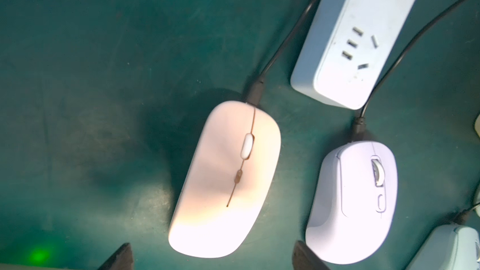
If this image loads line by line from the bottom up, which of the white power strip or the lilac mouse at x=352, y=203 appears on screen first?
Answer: the lilac mouse
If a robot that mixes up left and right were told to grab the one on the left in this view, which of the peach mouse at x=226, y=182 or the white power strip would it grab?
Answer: the white power strip
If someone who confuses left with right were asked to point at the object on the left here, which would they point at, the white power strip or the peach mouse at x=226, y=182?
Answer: the white power strip
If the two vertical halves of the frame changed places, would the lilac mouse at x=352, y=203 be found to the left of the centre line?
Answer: yes
